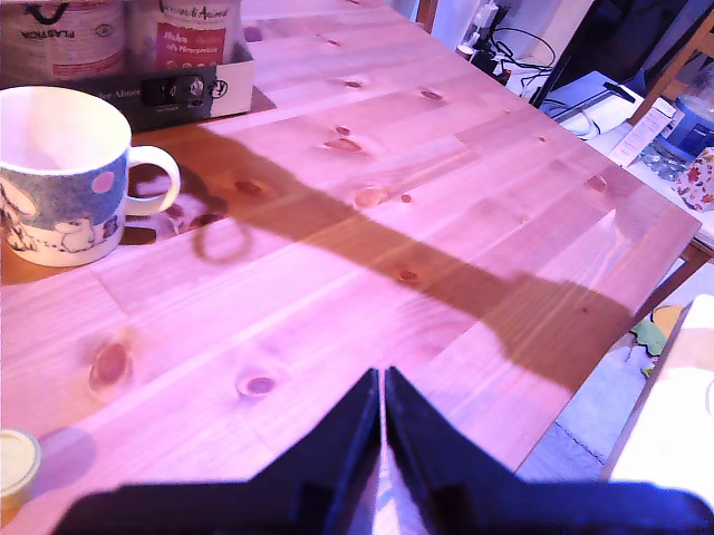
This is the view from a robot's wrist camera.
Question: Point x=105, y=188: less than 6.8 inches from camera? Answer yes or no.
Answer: no

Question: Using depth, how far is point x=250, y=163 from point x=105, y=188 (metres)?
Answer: about 0.177 metres

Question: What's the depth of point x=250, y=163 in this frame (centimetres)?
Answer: about 46.4 centimetres

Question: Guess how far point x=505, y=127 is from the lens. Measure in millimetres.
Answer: about 684 millimetres

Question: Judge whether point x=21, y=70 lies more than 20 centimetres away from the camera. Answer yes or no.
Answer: yes

